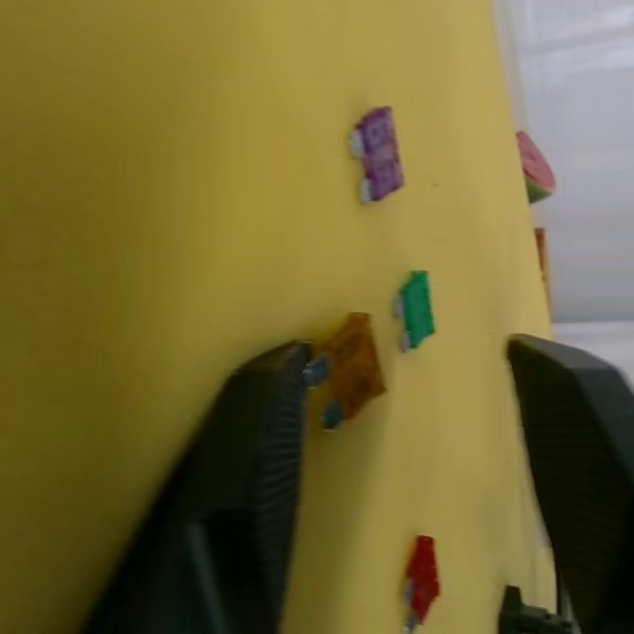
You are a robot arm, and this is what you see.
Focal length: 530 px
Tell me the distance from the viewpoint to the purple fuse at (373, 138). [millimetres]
Roughly 113 mm.
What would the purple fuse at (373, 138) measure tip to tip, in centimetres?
About 1.8 cm, I think.
